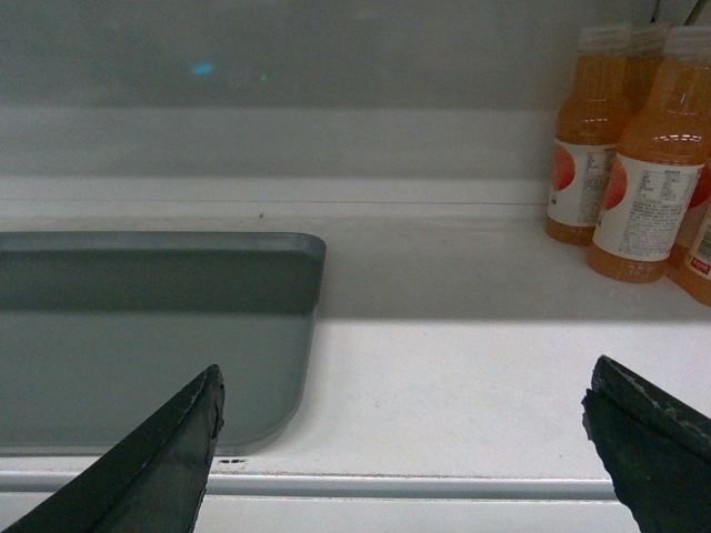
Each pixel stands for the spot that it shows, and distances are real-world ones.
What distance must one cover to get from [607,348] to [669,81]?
0.207 meters

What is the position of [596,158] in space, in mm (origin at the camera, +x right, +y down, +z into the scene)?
(210, -105, 397)

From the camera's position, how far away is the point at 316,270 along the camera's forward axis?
0.393 m

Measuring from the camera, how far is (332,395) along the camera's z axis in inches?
10.60

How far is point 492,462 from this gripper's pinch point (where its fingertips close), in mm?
161

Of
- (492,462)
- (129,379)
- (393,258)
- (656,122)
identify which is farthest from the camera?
(393,258)

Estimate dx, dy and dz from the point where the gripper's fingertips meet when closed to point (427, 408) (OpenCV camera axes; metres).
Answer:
(0.029, 0.056, 0.160)

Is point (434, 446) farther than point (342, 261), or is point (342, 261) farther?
point (342, 261)

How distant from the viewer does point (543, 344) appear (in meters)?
0.316

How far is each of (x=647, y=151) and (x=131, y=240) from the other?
461 mm

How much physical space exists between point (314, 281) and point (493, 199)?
24.5 centimetres

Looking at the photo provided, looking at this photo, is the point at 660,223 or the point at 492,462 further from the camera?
the point at 660,223

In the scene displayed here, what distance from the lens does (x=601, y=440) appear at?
0.303 ft

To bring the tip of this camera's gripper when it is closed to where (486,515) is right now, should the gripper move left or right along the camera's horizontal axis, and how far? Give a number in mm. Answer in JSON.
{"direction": "right", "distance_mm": 51}

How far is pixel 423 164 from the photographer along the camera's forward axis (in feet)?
1.598

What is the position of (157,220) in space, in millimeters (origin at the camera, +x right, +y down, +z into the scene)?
(-236, -62, 506)

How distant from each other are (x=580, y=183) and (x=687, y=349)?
0.174m

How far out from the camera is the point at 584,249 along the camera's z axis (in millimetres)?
443

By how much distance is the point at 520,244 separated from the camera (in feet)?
1.495

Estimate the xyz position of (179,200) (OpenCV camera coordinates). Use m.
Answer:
(-0.211, -0.086, 0.510)

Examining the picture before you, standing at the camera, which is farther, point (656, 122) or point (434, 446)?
point (656, 122)

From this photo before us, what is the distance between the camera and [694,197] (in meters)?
0.359

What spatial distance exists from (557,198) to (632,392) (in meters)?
0.394

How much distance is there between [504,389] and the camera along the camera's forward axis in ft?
0.908

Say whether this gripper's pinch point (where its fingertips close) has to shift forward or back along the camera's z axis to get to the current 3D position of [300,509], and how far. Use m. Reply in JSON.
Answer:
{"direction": "forward", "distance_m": 0.115}

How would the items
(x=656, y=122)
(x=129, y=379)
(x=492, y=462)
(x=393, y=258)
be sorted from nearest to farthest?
(x=492, y=462)
(x=129, y=379)
(x=656, y=122)
(x=393, y=258)

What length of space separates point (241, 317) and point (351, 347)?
89 mm
